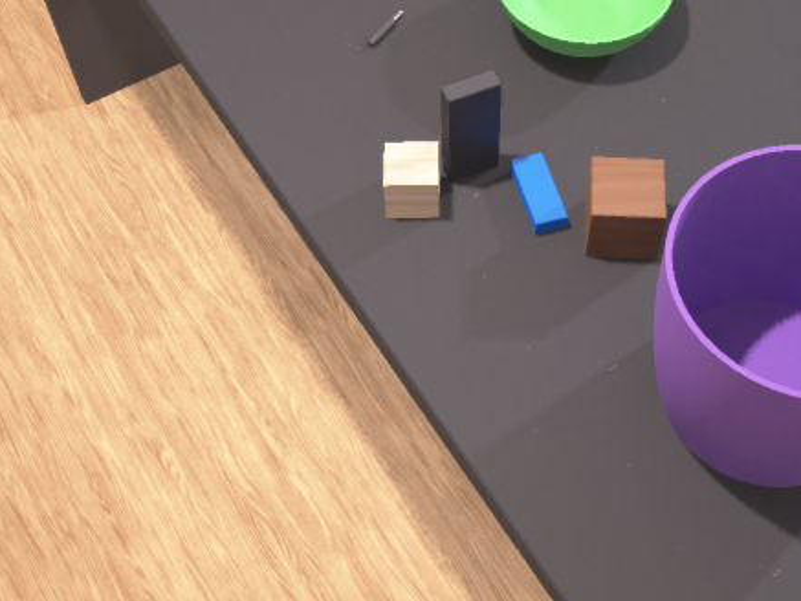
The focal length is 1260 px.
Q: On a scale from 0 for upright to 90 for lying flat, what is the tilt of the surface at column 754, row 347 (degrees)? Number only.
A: 90
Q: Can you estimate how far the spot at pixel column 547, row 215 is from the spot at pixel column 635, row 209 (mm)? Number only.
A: 82
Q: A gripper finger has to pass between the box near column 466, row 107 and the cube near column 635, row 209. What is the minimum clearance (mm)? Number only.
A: 80
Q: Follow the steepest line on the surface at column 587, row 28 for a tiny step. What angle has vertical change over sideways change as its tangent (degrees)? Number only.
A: 0
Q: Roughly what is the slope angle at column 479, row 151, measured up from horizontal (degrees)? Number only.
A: 90
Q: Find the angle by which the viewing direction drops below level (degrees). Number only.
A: 58
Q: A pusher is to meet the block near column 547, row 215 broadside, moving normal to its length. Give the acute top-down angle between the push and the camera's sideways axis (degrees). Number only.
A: 11
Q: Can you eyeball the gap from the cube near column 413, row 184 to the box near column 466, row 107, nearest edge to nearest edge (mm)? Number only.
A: 5
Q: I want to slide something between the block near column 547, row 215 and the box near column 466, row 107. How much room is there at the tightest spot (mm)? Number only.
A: 11
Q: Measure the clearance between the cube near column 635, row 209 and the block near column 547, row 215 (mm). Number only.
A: 16
